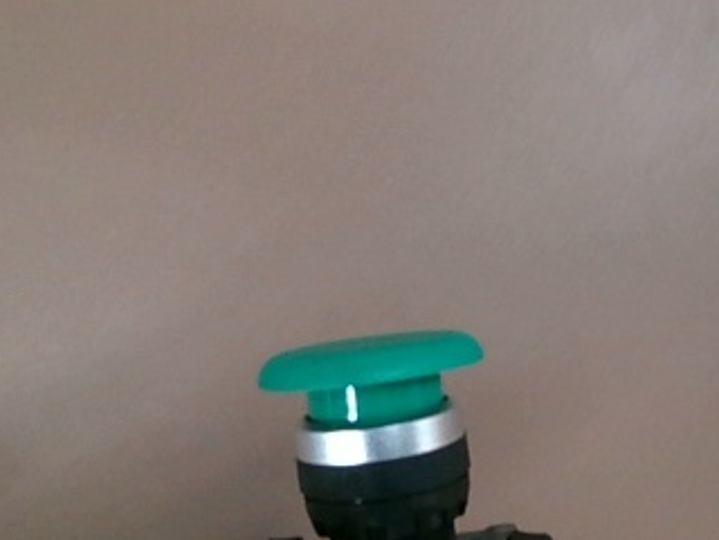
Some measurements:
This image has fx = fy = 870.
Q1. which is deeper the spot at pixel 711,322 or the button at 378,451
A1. spot at pixel 711,322

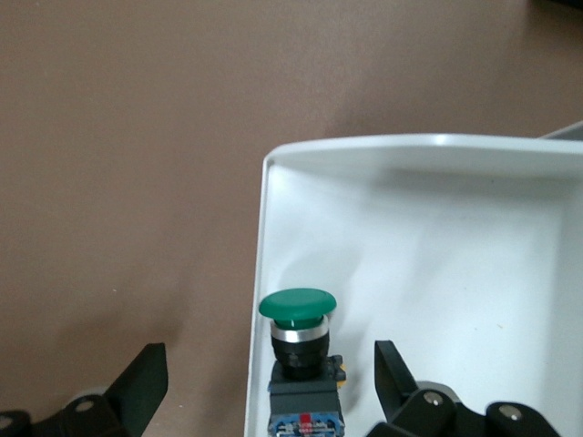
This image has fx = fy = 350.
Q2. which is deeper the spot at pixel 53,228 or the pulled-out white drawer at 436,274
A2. spot at pixel 53,228

